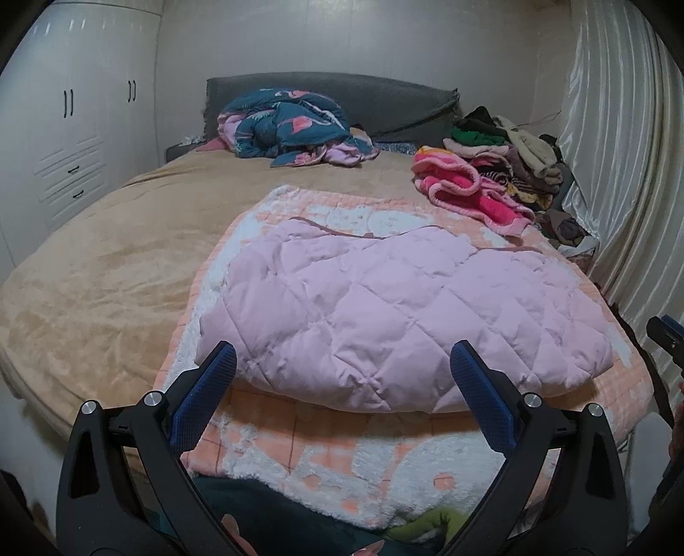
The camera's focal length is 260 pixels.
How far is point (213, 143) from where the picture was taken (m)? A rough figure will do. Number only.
1.6
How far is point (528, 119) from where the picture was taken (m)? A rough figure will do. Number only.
1.8
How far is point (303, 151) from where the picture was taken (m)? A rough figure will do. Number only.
1.2
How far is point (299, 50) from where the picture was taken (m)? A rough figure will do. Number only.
1.7
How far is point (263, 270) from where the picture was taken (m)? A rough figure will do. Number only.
0.3
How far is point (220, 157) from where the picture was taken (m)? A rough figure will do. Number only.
1.3
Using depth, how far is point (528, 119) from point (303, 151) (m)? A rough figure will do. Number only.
2.4
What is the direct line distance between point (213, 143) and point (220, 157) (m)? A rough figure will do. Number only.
0.4
